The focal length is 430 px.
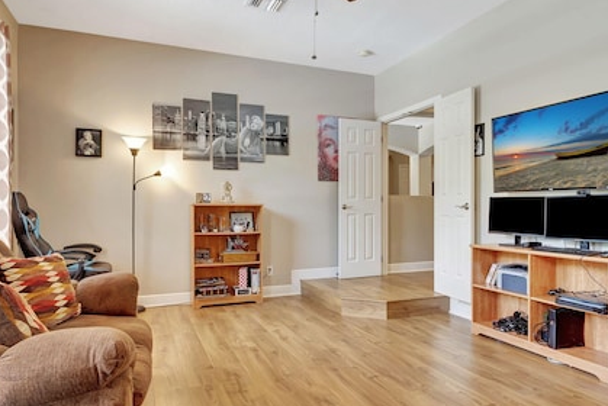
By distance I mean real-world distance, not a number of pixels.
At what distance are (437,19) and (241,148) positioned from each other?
2.60m

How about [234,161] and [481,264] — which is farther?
[234,161]

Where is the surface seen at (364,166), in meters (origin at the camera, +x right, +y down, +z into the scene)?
(0.82, -0.49, 5.75)

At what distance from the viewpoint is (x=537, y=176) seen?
3.40m

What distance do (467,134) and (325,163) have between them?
2.06 m

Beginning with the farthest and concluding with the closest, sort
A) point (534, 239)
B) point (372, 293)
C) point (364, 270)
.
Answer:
point (364, 270) → point (372, 293) → point (534, 239)

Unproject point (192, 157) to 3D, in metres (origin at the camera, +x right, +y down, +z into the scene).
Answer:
(-1.28, -0.53, 5.14)

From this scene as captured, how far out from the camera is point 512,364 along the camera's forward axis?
2961mm

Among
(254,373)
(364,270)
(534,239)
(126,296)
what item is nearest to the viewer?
(126,296)

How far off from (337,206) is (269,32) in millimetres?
2305

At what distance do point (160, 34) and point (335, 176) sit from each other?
2621mm

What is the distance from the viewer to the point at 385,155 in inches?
231

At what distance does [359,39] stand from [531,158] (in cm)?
228

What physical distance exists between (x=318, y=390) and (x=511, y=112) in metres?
2.82

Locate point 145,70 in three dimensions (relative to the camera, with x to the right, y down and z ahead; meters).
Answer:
(-1.74, -1.47, 4.99)

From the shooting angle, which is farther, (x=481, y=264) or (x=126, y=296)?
(x=481, y=264)

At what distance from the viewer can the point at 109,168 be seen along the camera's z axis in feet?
15.9

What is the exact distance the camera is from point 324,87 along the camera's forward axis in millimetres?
5752

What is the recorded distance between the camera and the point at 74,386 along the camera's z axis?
1215 mm

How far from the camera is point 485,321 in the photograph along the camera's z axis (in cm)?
373

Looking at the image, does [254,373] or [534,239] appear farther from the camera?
[534,239]

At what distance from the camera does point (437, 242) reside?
4.56m

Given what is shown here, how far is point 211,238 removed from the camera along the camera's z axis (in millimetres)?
5236
